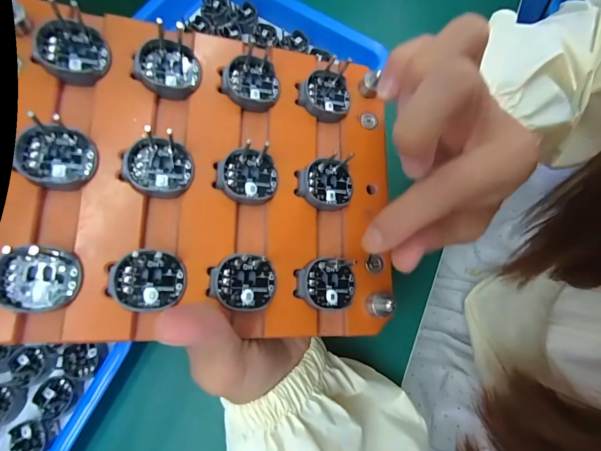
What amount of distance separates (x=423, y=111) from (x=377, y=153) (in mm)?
73

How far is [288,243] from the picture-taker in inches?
6.74

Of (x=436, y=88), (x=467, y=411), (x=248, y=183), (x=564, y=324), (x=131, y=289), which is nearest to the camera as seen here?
(x=436, y=88)

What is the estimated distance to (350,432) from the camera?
192 mm

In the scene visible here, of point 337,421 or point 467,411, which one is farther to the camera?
point 467,411

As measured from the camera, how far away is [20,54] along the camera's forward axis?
6.00 inches

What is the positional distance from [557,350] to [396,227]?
0.613ft

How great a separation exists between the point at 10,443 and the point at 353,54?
1.292ft

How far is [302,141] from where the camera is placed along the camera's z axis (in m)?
0.183

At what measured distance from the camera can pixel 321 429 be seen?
184 millimetres

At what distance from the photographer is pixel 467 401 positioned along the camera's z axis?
1.180 ft

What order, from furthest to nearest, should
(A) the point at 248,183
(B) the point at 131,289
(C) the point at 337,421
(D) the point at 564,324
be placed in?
(D) the point at 564,324, (C) the point at 337,421, (A) the point at 248,183, (B) the point at 131,289

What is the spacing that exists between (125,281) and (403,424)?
194mm

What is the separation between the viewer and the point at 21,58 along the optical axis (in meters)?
0.152

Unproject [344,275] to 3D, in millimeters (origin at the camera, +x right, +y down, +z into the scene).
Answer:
(22, 25, 173)

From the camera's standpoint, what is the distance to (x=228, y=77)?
176mm

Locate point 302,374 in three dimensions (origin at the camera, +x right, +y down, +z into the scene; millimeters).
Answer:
(1, 81, 189)

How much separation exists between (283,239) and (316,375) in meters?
0.083

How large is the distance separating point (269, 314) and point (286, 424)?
64 mm

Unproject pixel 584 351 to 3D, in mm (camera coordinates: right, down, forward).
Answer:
(186, 82, 228)

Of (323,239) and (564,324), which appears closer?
(323,239)

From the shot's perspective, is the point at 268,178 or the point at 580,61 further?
the point at 580,61

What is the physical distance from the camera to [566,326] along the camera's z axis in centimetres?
24.3
